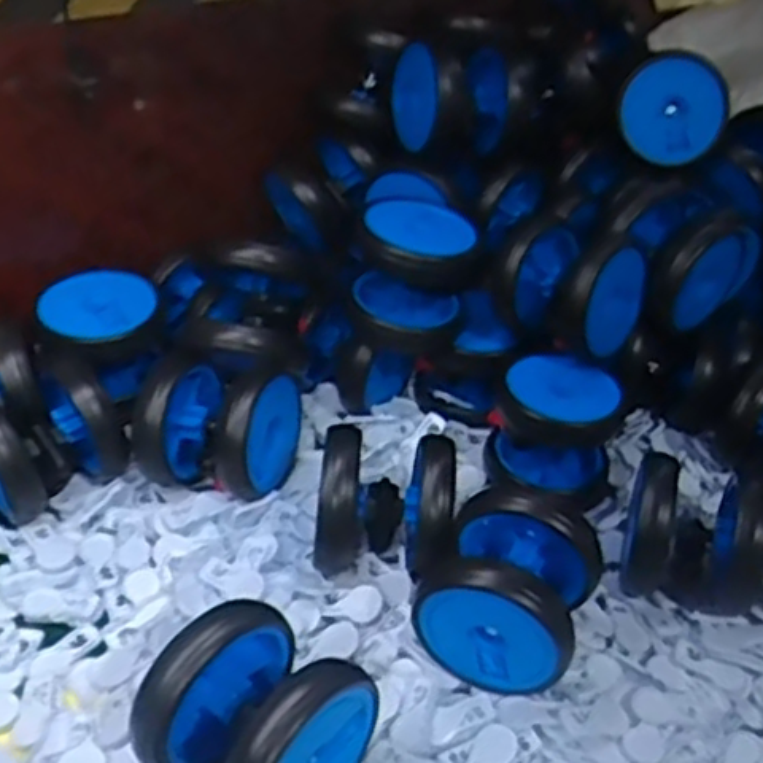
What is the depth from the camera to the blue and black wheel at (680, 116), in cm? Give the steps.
Edges: (674, 50), (674, 167)
Physical size across the view: about 13.8 cm
Size in the image = 167 - 50 = 117 px
Focal length: about 930 px
Distance = focal length * physical size / size in the image = 930 * 13.8 / 117 = 109.7 cm
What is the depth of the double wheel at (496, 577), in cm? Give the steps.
Edges: (539, 494), (472, 686)
Physical size across the view: about 17.1 cm
Size in the image = sqrt((539 - 472)^2 + (686 - 494)^2) = 203 px
Distance = focal length * physical size / size in the image = 930 * 17.1 / 203 = 78.3 cm
